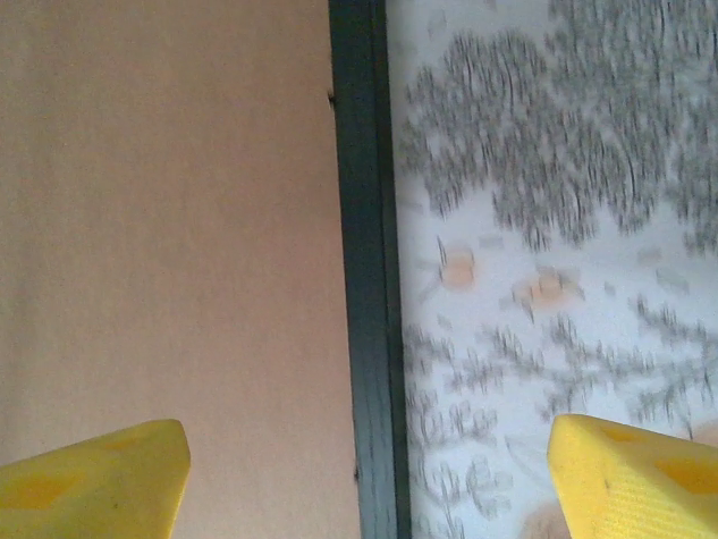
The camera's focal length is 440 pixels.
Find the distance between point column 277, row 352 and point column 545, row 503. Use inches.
4.5 in
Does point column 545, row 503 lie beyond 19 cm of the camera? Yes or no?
no
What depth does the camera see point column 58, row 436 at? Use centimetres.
25.5 cm
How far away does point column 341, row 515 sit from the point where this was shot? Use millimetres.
182 mm
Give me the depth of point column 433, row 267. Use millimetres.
156 mm
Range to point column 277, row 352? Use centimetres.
18.6 cm
